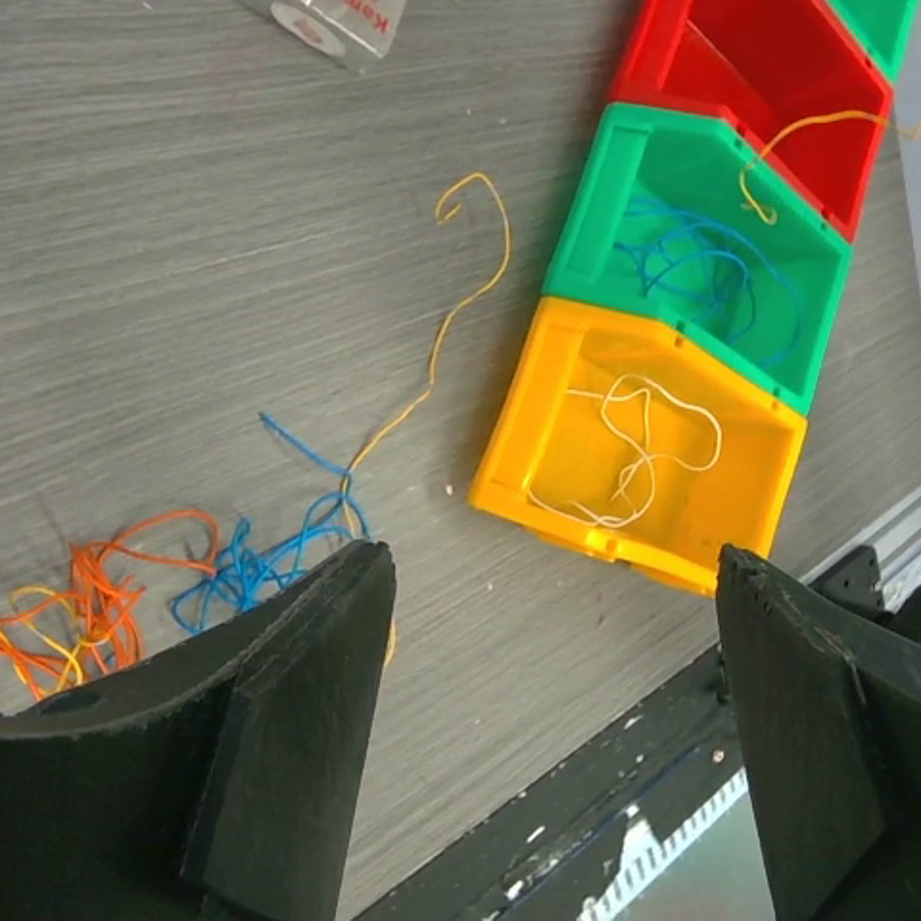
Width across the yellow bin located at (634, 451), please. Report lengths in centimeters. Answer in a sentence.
The width across the yellow bin located at (634, 451) works out to 12.2cm.
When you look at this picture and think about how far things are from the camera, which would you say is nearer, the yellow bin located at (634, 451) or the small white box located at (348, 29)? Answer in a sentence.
Depth-wise, of the yellow bin located at (634, 451) and the small white box located at (348, 29), the nearer is the small white box.
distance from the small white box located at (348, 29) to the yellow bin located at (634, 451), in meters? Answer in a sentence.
Going straight from the small white box located at (348, 29) to the yellow bin located at (634, 451) covers 0.277m.
